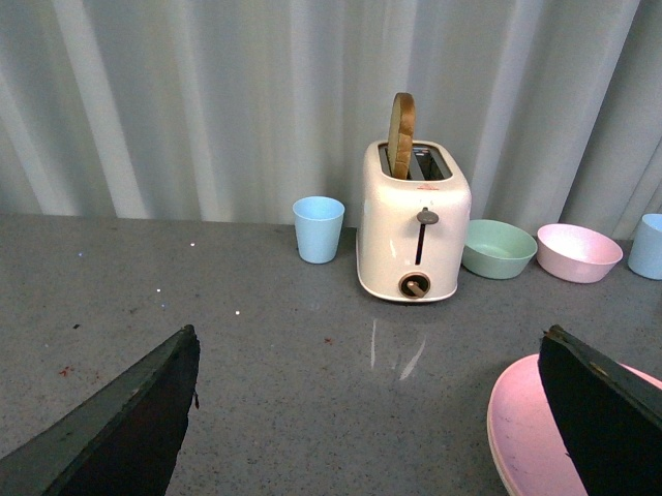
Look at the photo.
Operator: What's the camera's distance to the grey counter near 311,393? Report lengths in cm. Reply in plain English.
Robot: That's 43.3 centimetres.
Operator: Estimate the distance between the camera and the point at 54,64. Report lengths in cm. Reply in plain English.
Robot: The depth is 63.5 centimetres.
Operator: depth from camera for the point at 176,442
Report lengths in cm. Reply in plain English.
Robot: It's 8.7 centimetres away.
Operator: Determine whether the point at 292,398 or the point at 99,175 is closer to the camera. Reply in plain English.
Robot: The point at 292,398 is closest.
Operator: Can you tell if the point at 78,187 is closer to the camera than the point at 418,314? Reply YES or NO.
Robot: NO
Operator: Give me the range from the camera to the point at 228,175. Report lengths in cm. Reply in plain English.
Robot: Its depth is about 70.6 centimetres.
